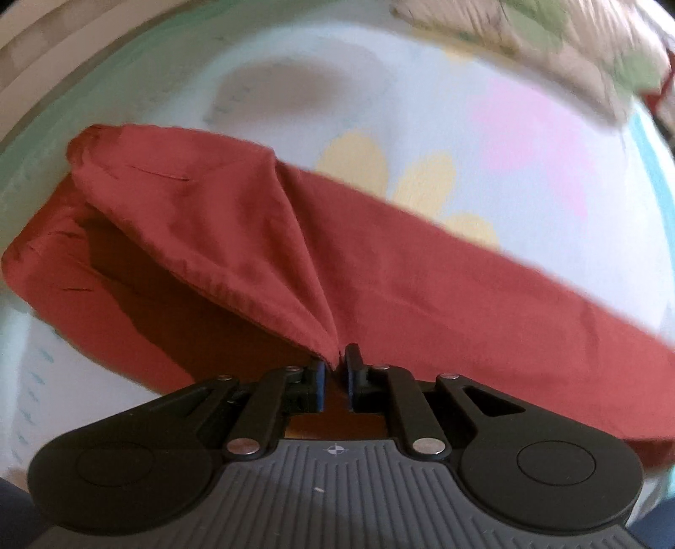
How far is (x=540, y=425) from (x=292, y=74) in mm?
431

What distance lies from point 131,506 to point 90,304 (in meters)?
0.204

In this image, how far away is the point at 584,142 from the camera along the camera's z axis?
1.167 feet

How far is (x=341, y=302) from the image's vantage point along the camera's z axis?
164mm

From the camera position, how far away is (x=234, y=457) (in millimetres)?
57

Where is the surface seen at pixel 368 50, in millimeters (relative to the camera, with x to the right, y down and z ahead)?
(47, -357, 388)

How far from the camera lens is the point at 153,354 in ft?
0.569

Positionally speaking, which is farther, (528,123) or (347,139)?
(528,123)

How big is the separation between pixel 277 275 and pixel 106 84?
0.503 metres

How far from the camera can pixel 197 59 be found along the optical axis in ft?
1.181

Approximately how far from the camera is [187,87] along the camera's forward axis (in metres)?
0.327

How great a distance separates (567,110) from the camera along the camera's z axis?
387mm

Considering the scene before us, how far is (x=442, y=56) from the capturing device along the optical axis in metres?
0.401

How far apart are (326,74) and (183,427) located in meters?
0.419

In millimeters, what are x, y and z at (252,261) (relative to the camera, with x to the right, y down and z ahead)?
(-44, -12, 161)

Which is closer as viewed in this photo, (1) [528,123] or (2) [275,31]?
(1) [528,123]

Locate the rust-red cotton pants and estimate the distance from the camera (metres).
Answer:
(422, 270), 0.173 metres

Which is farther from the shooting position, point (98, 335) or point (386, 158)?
point (386, 158)
